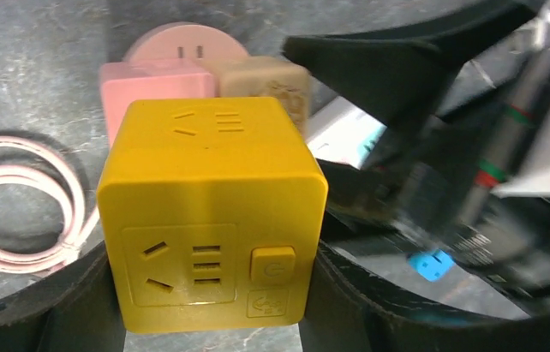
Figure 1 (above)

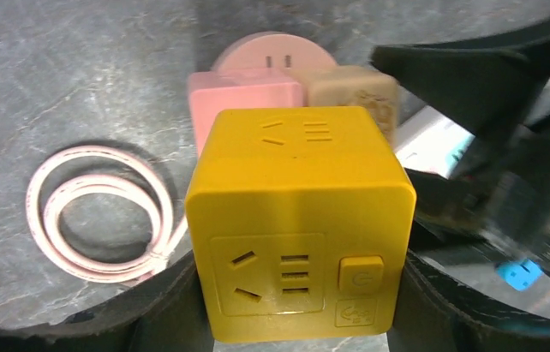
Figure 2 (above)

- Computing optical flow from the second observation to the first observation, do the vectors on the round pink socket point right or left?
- Left
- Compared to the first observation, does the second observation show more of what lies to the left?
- Yes
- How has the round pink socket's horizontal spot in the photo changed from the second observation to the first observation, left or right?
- Left
